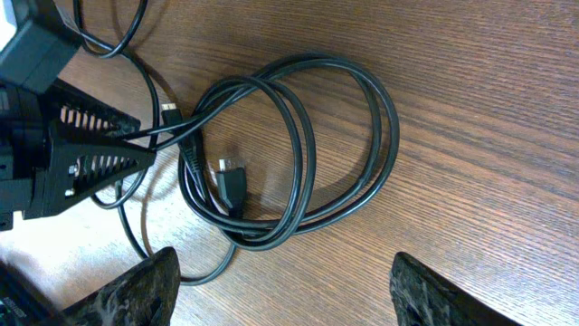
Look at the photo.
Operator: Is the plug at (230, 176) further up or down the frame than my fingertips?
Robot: up
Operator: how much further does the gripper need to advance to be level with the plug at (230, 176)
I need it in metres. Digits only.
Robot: 0.129
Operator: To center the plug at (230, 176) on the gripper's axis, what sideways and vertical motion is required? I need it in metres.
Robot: left: 0.044, then down: 0.033
